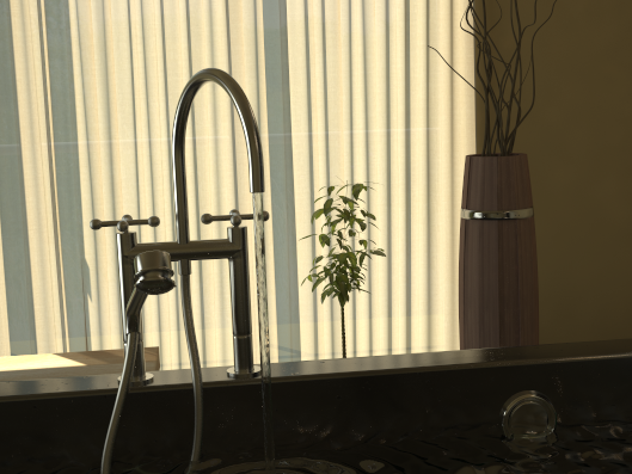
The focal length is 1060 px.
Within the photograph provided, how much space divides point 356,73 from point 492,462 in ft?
7.84

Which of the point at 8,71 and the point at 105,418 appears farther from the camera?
the point at 8,71

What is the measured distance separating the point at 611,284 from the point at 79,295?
1.95 metres

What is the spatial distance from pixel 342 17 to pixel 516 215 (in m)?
1.07

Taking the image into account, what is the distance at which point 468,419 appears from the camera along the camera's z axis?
5.33 ft

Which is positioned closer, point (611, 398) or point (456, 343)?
point (611, 398)

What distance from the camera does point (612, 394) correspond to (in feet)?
5.40

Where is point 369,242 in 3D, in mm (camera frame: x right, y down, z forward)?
(193, 22, 3792)

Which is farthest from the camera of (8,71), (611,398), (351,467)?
(8,71)

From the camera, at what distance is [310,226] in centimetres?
378

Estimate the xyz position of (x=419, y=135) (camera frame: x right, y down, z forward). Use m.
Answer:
(0.37, -0.36, 3.78)

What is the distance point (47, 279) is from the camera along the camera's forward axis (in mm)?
3688

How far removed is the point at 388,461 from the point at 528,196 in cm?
170

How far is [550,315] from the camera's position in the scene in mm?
3947

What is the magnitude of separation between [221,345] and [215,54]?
1.03 meters

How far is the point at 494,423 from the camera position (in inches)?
64.2

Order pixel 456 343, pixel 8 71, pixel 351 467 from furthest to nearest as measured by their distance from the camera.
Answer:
1. pixel 456 343
2. pixel 8 71
3. pixel 351 467

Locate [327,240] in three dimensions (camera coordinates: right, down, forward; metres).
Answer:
(0.04, 0.01, 3.11)

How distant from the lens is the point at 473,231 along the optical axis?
3.10m

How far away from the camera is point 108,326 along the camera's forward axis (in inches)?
147

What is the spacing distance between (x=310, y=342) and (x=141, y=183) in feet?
2.71

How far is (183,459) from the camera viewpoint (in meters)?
1.58

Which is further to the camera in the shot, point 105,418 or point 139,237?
point 139,237
